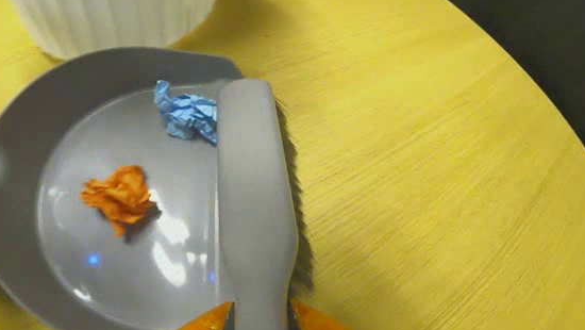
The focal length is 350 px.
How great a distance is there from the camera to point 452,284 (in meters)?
0.184

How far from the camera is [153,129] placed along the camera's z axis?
0.668 ft

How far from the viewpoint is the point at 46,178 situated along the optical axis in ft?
0.594

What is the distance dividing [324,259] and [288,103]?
113 millimetres

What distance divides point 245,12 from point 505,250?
0.286 m

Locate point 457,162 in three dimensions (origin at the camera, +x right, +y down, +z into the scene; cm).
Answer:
(11.6, -0.4, 22.6)

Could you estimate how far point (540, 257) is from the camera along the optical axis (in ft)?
0.665

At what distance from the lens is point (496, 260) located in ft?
0.642

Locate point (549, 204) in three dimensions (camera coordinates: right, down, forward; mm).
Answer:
(210, 30, 225)

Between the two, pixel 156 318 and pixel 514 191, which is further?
pixel 514 191

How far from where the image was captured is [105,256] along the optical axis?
0.167m

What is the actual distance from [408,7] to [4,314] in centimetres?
45.3

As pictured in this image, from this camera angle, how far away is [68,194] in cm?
17.9

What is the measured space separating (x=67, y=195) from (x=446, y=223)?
0.767 ft

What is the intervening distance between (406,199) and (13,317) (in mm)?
260

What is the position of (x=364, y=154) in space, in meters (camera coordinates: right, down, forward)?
(0.045, -0.008, 0.215)

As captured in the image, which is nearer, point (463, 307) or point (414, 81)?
point (463, 307)

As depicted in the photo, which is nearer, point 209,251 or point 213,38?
point 209,251

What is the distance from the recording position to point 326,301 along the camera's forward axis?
0.564 ft

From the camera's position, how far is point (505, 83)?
28.7cm

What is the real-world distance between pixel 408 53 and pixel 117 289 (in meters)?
0.291
